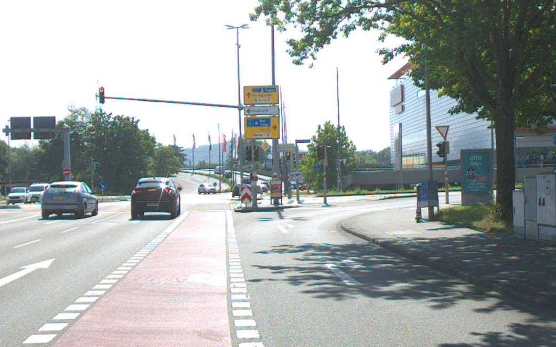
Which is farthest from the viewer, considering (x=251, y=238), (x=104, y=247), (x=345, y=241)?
(x=251, y=238)

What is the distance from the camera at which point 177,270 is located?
14.9 meters

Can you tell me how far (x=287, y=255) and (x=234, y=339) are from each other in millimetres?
9763

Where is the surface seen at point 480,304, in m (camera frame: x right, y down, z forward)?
(2.53, 1.56, 10.43)

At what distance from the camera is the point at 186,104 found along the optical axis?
154 feet

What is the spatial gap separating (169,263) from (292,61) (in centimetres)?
1171

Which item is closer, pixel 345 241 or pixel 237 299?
pixel 237 299

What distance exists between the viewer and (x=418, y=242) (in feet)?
65.9

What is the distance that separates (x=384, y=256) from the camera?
702 inches

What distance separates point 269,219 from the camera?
33.8 m

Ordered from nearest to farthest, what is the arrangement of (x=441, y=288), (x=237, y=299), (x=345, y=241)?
(x=237, y=299) → (x=441, y=288) → (x=345, y=241)

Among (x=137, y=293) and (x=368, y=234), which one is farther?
(x=368, y=234)

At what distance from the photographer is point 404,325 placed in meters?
8.84

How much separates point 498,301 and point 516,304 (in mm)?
361

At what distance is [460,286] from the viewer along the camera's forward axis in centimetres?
1231

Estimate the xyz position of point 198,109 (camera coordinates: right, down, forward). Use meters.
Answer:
(-4.33, -3.30, 46.78)

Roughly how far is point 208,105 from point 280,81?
164 inches

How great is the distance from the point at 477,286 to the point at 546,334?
4053 millimetres

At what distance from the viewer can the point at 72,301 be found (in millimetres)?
10971

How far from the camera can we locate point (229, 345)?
797 centimetres

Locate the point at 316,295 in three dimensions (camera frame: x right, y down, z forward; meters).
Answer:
(0.52, 1.59, 11.53)

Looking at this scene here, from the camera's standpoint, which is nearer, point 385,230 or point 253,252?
point 253,252

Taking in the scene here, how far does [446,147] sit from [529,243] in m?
25.4
